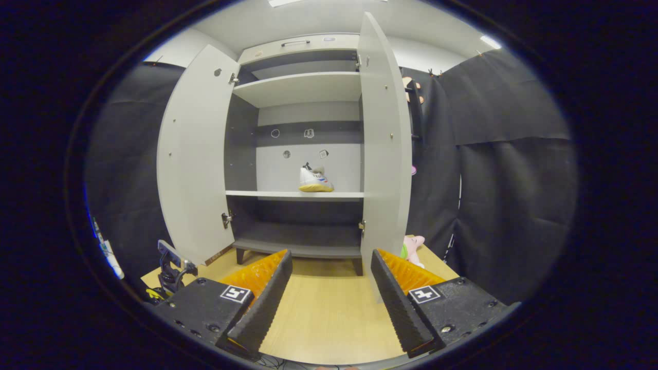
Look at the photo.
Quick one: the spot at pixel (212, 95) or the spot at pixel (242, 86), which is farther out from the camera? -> spot at pixel (242, 86)
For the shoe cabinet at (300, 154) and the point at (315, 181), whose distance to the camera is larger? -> shoe cabinet
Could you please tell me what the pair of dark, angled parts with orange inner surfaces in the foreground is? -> The jaws of a gripper
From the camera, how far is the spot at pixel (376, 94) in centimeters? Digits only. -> 27.8
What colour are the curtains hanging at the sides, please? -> The curtains are black.
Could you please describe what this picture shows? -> A fisheye view from behind a two-jawed gripper shows an open cabinet with shelves, one of which holds a pale shoe-like item, with dark curtains on either side.
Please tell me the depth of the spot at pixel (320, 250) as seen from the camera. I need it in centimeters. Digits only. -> 46.9
